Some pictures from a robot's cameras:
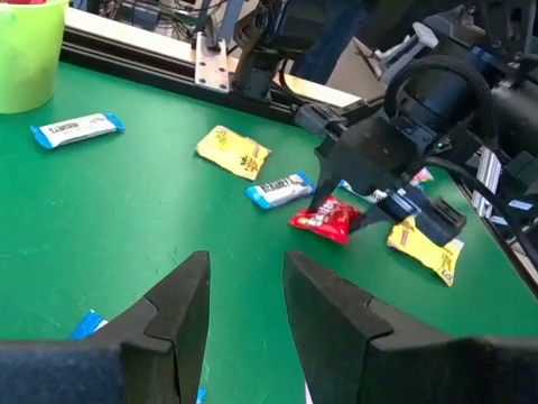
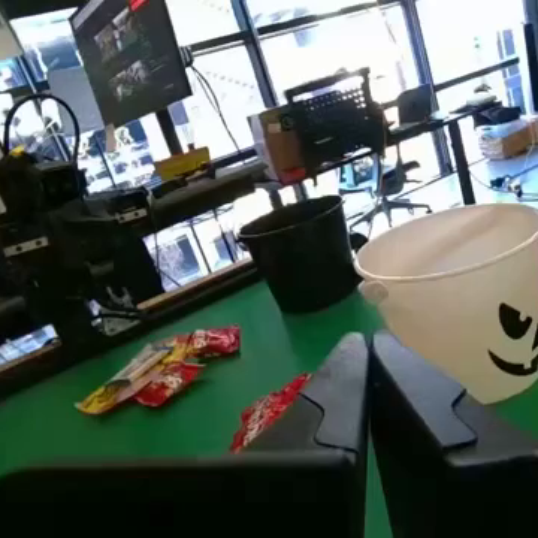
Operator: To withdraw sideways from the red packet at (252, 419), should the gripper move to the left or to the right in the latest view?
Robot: Right
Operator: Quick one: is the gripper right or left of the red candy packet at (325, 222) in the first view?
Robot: Left
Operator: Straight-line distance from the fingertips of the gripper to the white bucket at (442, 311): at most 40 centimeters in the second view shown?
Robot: Yes
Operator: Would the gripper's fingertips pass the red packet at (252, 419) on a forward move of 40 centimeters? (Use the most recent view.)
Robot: Yes
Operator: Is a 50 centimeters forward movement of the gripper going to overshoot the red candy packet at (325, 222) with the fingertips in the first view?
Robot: Yes
